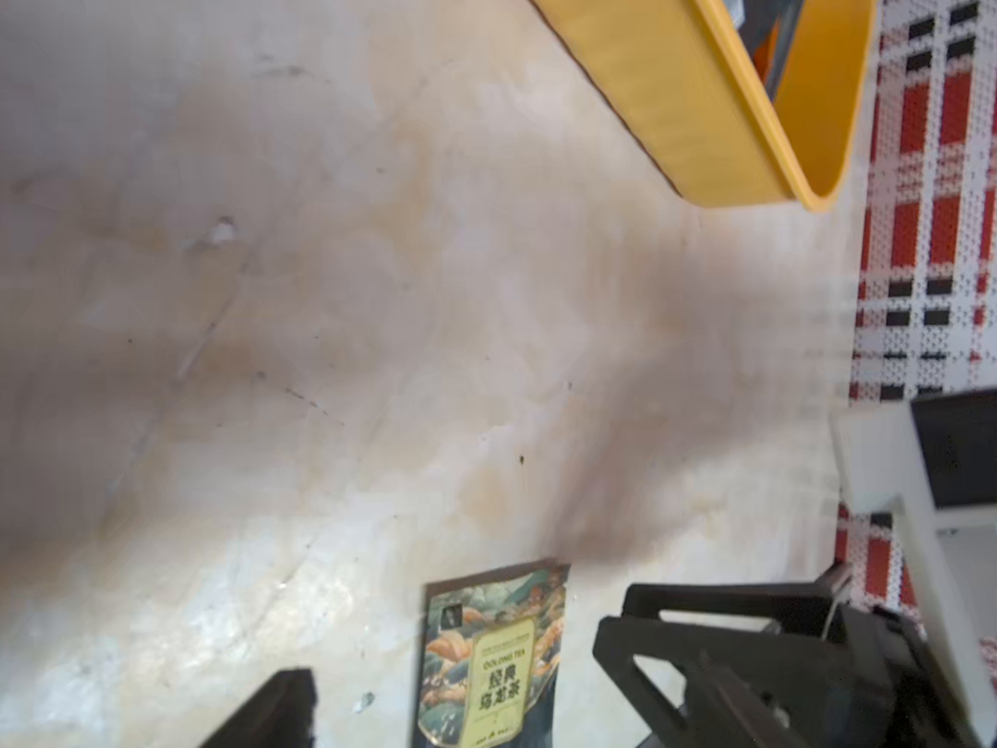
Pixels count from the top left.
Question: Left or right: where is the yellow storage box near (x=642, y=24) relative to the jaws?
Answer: Right.

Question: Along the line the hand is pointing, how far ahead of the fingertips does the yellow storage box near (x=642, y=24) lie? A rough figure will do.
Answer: 15 centimeters.

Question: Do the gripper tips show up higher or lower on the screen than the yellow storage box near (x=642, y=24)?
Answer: Lower.

